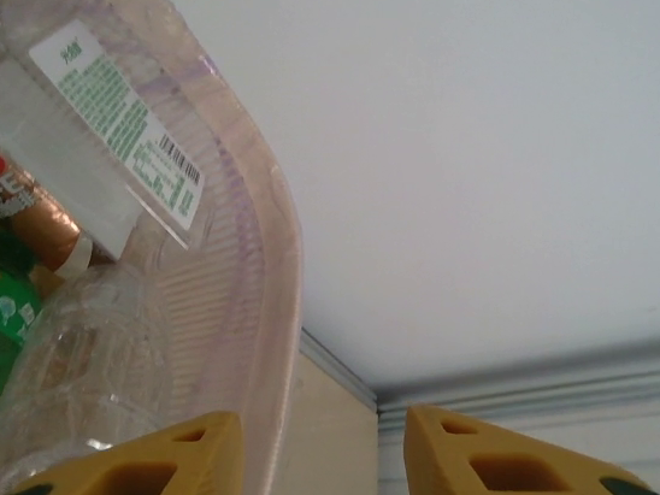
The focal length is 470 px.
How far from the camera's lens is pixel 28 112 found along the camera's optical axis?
20.3 cm

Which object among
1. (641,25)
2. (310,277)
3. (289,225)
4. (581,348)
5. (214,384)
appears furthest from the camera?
(581,348)

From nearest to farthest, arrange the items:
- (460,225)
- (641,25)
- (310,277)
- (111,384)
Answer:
(111,384) < (641,25) < (460,225) < (310,277)

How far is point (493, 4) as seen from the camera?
1.471 ft

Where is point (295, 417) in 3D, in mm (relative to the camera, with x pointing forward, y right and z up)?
(719, -53, -262)

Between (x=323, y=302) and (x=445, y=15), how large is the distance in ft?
1.660

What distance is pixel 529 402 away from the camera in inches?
35.52

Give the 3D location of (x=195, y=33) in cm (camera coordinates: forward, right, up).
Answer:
(48.9, -14.1, 22.5)

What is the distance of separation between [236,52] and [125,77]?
12.06 inches

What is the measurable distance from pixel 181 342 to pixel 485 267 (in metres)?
0.583

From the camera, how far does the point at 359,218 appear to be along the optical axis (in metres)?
0.669

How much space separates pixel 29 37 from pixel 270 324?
0.514ft

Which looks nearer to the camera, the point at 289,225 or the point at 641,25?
the point at 289,225

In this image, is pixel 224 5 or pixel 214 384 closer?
pixel 214 384

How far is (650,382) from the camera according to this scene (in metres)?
0.826

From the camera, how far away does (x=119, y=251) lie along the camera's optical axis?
9.10 inches

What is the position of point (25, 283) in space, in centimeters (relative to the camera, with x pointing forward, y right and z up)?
(21.7, -14.5, -1.7)

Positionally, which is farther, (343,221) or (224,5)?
(343,221)

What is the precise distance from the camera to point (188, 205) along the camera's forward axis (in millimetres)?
225

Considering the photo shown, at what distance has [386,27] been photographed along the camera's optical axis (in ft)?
1.543

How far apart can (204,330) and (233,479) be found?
6.39 inches

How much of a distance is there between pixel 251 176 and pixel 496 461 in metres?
0.207

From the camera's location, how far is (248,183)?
0.830 ft
